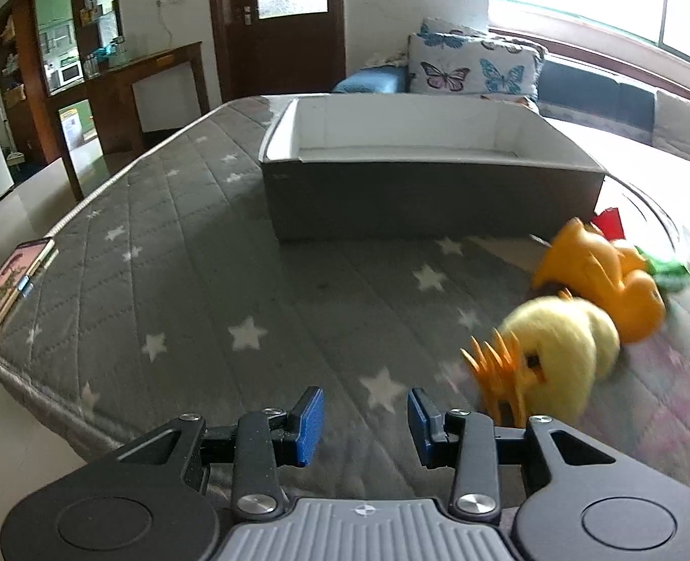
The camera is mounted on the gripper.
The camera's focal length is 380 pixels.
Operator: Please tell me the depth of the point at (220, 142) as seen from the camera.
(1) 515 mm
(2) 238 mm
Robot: 1
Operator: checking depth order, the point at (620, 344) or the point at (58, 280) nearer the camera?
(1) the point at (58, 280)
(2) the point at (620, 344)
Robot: 2
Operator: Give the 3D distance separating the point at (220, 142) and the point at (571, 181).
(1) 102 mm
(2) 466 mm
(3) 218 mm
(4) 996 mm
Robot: 2
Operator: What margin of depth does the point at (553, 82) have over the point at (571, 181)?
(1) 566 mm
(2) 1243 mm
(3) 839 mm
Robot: 2
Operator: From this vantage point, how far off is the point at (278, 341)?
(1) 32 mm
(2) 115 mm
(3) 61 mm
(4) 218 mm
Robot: 4
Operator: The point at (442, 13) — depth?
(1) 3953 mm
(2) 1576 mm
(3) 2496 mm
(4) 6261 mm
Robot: 2
